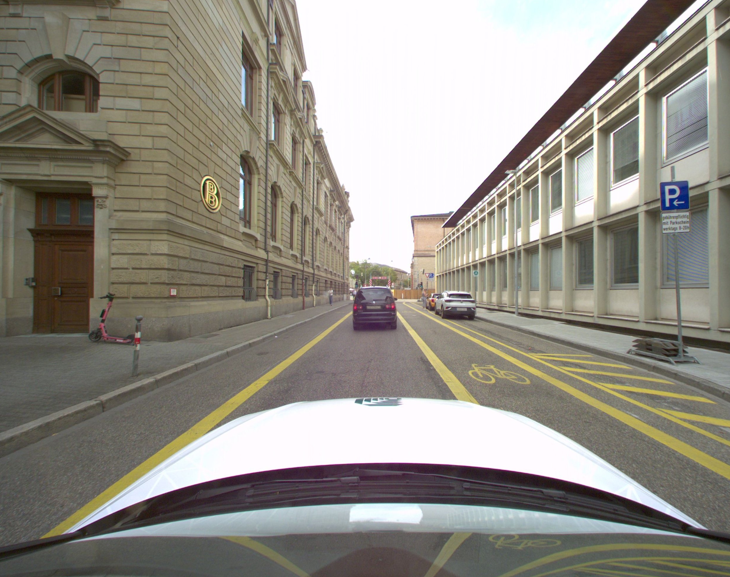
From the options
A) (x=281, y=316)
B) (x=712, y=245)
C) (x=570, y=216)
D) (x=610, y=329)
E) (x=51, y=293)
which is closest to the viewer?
(x=712, y=245)

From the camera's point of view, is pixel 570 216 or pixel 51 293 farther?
pixel 570 216

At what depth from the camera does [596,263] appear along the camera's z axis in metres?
10.8

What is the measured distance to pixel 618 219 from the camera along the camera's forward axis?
32.6 feet

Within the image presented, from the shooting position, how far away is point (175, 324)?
8.19 metres

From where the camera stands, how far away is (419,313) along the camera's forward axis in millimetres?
19738

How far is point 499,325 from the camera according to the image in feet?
44.1

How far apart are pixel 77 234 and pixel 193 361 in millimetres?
5850

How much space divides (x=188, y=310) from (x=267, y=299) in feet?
19.9

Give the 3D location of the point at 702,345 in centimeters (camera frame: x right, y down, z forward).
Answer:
(876, 146, 713)

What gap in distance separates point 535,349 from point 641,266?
5.01m

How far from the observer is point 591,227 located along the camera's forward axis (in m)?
11.2

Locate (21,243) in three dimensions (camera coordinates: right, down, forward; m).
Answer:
(-9.23, -1.18, 8.02)

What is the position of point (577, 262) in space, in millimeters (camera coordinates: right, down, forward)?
(9442, -1125, 12394)

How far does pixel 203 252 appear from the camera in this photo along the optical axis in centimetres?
957

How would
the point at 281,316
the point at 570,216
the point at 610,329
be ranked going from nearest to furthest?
the point at 610,329, the point at 570,216, the point at 281,316

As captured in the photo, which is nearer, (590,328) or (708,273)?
(708,273)

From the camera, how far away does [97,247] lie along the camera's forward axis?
783 centimetres

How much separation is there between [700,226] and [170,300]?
14.7 m

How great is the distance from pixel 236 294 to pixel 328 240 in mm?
22573

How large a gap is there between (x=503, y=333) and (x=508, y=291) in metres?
9.08

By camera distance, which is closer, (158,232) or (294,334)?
(158,232)

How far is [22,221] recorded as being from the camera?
8.05m
